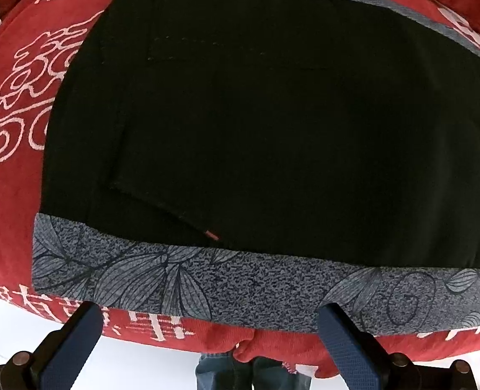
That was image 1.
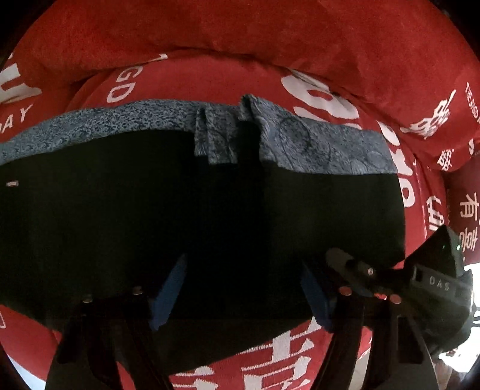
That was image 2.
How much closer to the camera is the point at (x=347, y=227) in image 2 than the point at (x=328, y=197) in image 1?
37 mm.
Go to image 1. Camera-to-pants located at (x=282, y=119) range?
188 mm.
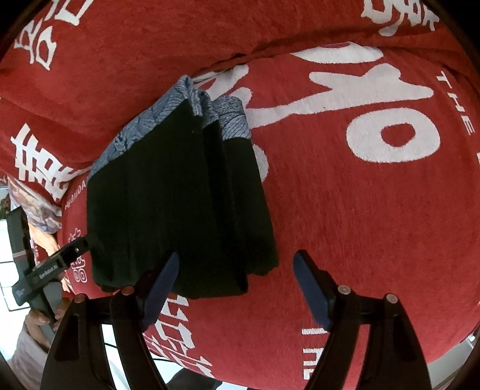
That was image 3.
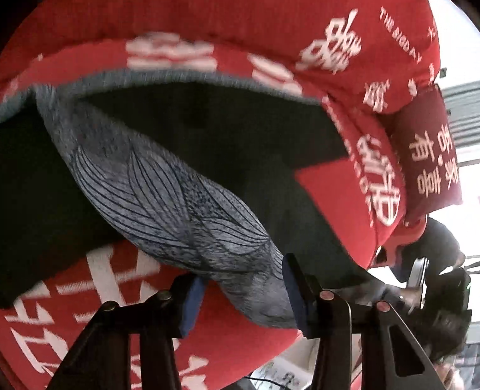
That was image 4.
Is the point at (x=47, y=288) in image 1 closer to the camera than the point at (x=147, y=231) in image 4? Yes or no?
No.
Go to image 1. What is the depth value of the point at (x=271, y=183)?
181 mm.
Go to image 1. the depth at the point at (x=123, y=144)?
182 mm.
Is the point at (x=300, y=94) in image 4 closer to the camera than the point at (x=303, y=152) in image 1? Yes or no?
No.
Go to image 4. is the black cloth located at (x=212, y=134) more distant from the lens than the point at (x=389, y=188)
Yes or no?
No.
